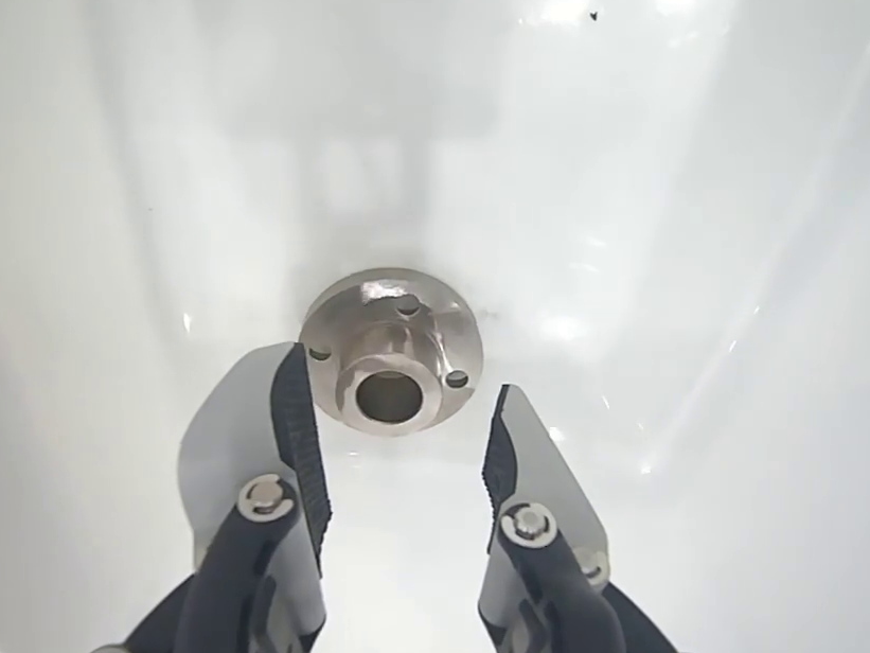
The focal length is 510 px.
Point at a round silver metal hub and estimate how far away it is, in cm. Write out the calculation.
Position in the image: (392, 353)
Edge pixels: (373, 270), (413, 431)
Span in the image = sqrt((413 - 373)^2 + (431 - 270)^2) = 166 px
Actual span ≈ 4.7 cm
Depth = focal length * actual span / span in the image = 510 * 4.7 / 166 = 14.4 cm
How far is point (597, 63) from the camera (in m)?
0.112
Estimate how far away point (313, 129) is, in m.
0.121
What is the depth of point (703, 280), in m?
0.143
